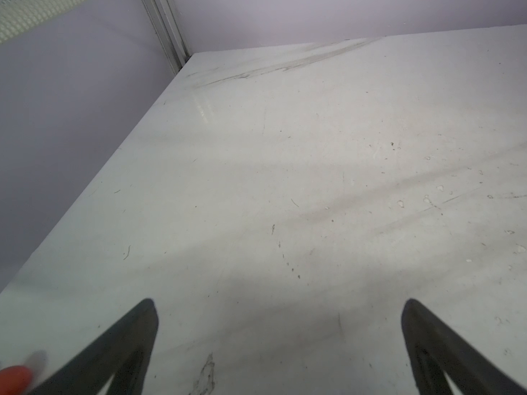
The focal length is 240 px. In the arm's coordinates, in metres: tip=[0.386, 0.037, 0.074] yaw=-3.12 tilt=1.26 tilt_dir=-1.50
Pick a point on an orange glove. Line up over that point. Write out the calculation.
Orange glove: at (11, 380)
Going straight down, the gripper lands at: (295, 351)
Error right in the image ~ -0.158 m
Error up in the image ~ -0.010 m
Image right, in the arm's axes = (cos(yaw), sin(yaw)) = (cos(-3.12), sin(-3.12)) = (-1.000, -0.022)
Image up, in the arm's axes = (-sin(yaw), cos(yaw)) = (0.022, -1.000)
Move = error right * image right + error up * image up = -0.158 * (-1.000, -0.022) + (-0.010) * (0.022, -1.000) = (0.158, 0.013) m
Goal = tip + move = (0.386, 0.037) + (0.158, 0.013) = (0.544, 0.050) m
Length of the move = sqrt(0.158**2 + 0.013**2) = 0.159 m
Lined up to begin with (within 0.02 m)? 0.159 >= 0.02, so no
